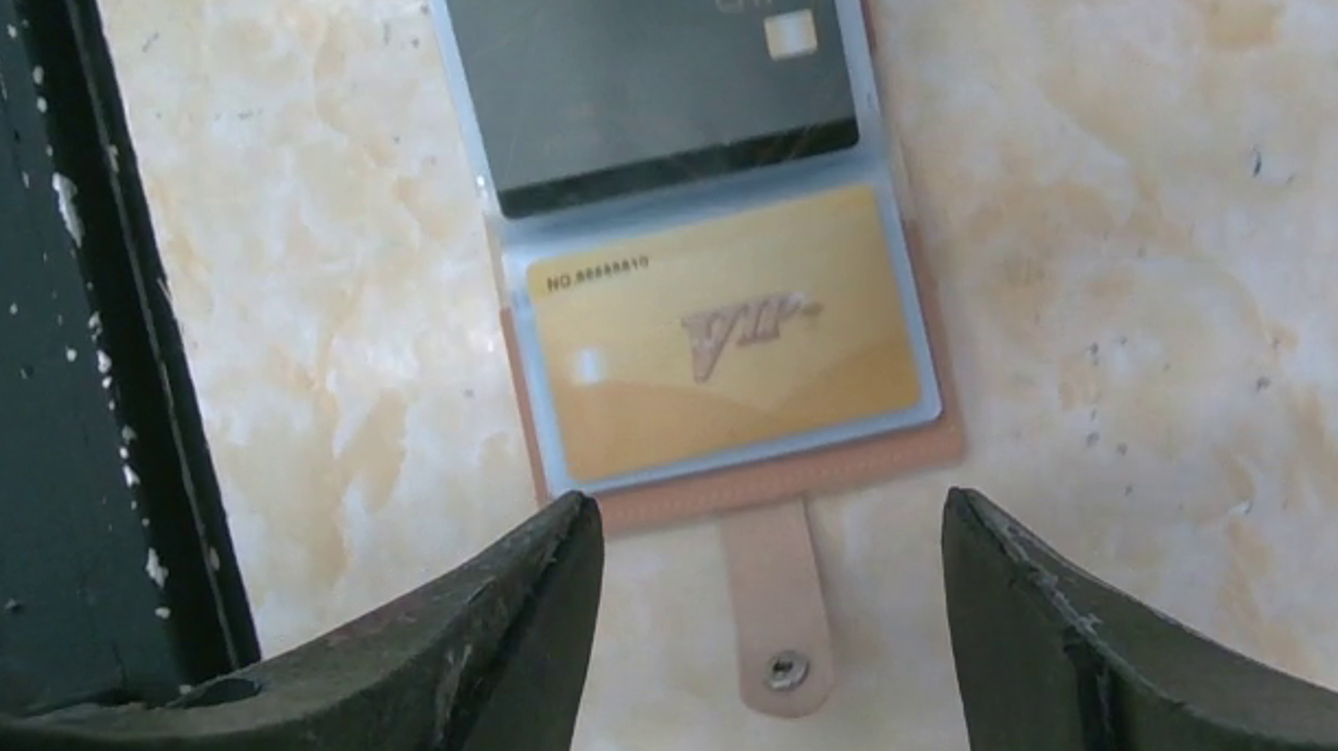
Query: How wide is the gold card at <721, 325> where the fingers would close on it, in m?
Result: 0.053
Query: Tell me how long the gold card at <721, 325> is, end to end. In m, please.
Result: 0.086
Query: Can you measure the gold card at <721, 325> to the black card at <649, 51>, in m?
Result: 0.064
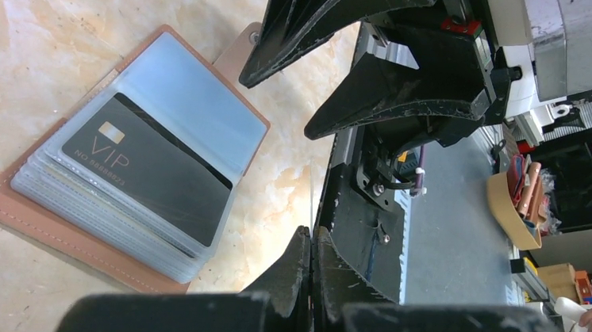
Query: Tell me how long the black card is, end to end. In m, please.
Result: 0.083
